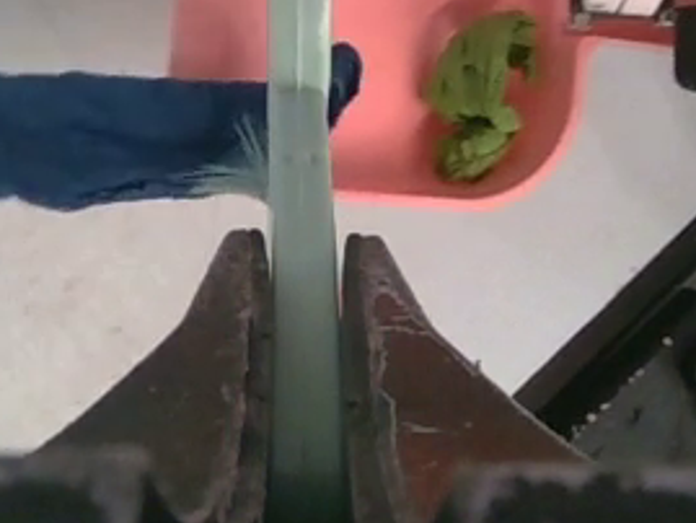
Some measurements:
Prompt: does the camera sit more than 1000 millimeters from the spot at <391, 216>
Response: no

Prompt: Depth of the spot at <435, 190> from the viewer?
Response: about 341 millimeters

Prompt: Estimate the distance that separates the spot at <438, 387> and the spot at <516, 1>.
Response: about 274 millimeters

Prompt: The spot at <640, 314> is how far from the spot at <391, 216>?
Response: about 129 millimeters

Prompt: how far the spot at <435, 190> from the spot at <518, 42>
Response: about 52 millimeters

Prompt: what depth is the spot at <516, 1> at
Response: about 346 millimeters

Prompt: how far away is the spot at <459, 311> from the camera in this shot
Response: about 441 millimeters

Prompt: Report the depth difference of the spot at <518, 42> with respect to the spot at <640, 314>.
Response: about -147 millimeters

